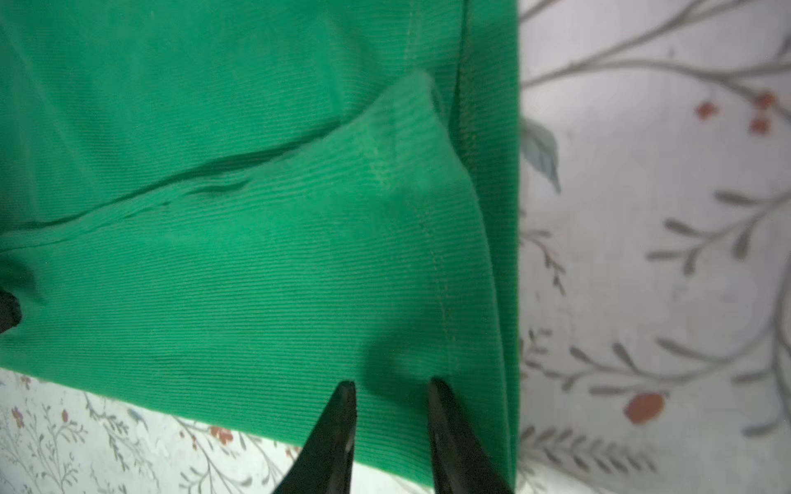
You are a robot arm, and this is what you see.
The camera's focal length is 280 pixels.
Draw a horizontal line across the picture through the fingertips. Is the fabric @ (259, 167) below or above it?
above
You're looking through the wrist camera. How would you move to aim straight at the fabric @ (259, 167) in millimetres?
47 millimetres left / 65 millimetres up
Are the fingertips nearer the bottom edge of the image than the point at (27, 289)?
yes
